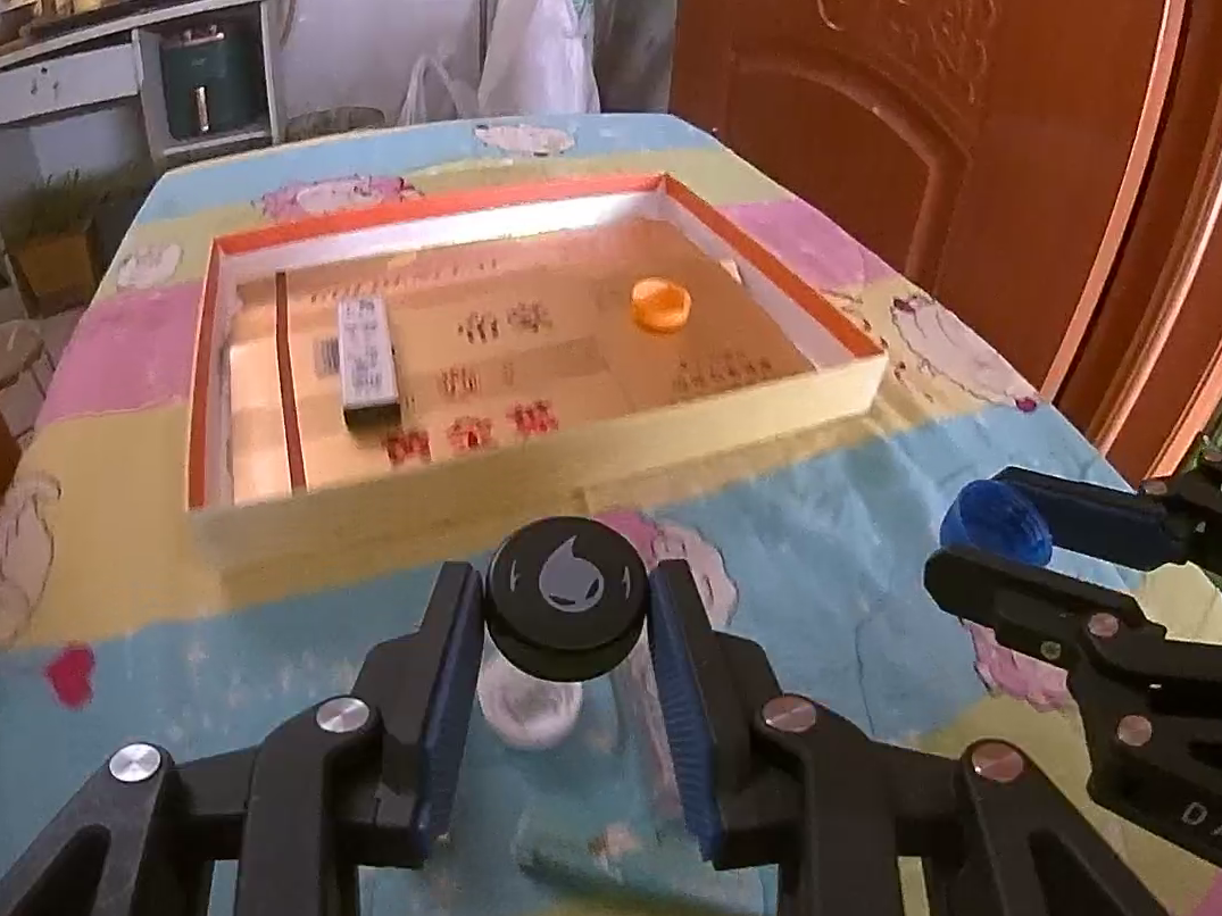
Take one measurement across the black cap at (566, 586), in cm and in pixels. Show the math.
Physical span ~ 3.0 cm
Endpoints: (566, 517), (566, 681)
Span in the image = 681 - 517 = 164 px
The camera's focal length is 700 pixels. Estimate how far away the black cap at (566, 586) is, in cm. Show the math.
Depth = focal length * physical span / span in the image = 700 * 3.0 / 164 = 12.8 cm
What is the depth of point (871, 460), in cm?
28.8
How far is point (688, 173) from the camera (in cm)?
55.9
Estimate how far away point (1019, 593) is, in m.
0.127
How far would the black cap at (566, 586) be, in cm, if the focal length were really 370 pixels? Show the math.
Depth = focal length * physical span / span in the image = 370 * 3.0 / 164 = 6.8 cm
